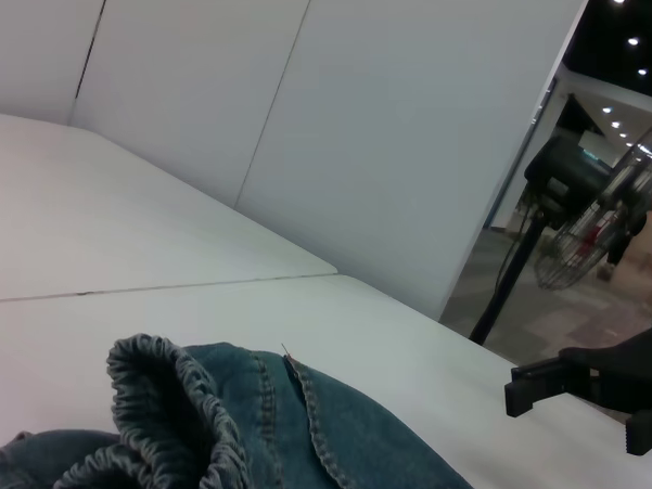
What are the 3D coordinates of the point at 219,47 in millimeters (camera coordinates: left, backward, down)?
(169, -1055, -314)

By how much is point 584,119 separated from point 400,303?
3.656 meters

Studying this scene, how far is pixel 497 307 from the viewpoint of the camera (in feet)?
5.678

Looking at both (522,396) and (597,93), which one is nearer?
(522,396)

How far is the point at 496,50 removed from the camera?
889mm

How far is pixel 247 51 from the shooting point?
1034mm

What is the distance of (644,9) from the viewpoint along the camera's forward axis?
13.157 feet

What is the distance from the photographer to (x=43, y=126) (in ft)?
3.612

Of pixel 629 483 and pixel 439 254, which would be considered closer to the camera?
pixel 629 483

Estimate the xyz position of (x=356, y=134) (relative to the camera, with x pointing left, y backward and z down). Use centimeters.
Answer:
(-4.4, -97.0, -16.1)

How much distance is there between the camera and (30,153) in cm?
90.5

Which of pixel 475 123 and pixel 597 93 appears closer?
pixel 475 123

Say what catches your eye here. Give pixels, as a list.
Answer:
- waistband [168,420]

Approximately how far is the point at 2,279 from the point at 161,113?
25.64 inches

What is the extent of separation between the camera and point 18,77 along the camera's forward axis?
1.049 meters

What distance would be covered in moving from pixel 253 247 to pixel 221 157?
0.814ft

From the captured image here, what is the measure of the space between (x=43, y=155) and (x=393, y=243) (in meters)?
0.505

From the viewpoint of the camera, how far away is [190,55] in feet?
3.538
